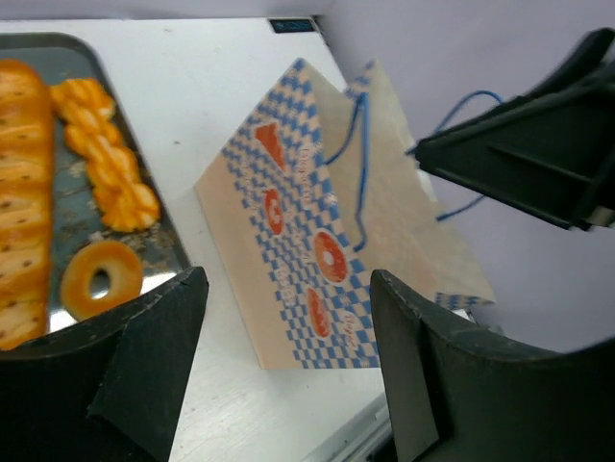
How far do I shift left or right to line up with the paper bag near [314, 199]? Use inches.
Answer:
Right 0.7 in
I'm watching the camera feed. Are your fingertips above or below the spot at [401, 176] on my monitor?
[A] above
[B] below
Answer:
[B] below
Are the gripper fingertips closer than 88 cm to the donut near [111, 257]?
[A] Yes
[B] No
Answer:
[A] Yes
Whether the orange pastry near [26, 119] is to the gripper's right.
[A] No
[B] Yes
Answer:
[A] No
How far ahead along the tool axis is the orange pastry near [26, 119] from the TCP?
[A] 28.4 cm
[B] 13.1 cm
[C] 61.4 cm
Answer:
[A] 28.4 cm
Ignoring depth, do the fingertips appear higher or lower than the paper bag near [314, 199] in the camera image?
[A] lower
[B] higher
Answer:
[A] lower
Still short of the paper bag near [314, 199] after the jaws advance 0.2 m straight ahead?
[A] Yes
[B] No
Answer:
[B] No
